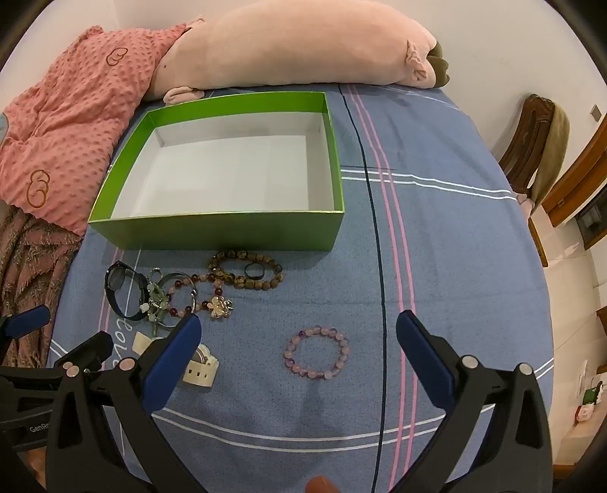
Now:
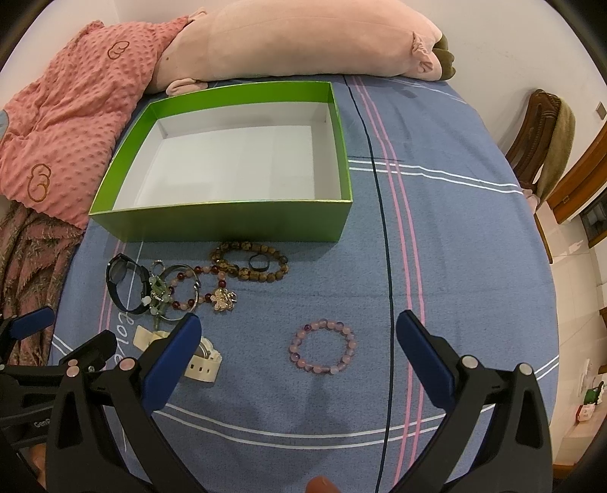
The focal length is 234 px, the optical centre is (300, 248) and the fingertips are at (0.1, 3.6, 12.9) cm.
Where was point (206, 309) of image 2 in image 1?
[203, 317]
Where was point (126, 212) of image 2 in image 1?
[125, 221]
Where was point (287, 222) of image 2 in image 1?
[282, 231]
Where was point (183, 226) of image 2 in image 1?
[180, 236]
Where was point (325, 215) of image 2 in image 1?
[318, 225]
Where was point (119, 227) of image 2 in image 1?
[117, 235]
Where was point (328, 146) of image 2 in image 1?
[322, 157]
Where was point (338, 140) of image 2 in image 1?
[331, 150]
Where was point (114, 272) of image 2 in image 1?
[113, 279]
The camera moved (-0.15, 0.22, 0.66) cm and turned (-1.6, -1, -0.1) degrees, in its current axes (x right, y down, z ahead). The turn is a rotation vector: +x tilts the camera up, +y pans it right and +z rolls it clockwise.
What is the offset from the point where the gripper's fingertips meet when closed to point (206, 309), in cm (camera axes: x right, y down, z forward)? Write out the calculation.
Same point in image 1: (203, 317)
Lens distortion: small
With the camera's turn undone = (203, 317) rotated by (1.6, 1, 0.1) degrees = (208, 309)
Disparity in x = 208 - 206 = 2 px, too small to triangulate
Depth by eye: about 21.3 cm
Right of the camera: about -9.3 cm
Down from the camera: about 6.0 cm
From the fingertips = (right, down, depth) - fingertips = (-9.3, 6.0, 21.3) - (0.1, 3.6, 12.9) = (-9.4, 2.4, 8.4) cm
Between the fingers? no
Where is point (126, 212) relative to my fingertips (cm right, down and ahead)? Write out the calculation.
Same point in image 1: (125, 221)
Lens distortion: too large to triangulate
Depth by eye: about 17.8 cm
Right of the camera: about -16.8 cm
Down from the camera: about -3.5 cm
From the fingertips = (right, down, depth) - fingertips = (-16.8, -3.5, 17.8) - (0.1, 3.6, 12.9) = (-16.9, -7.1, 4.9) cm
Between the fingers? no
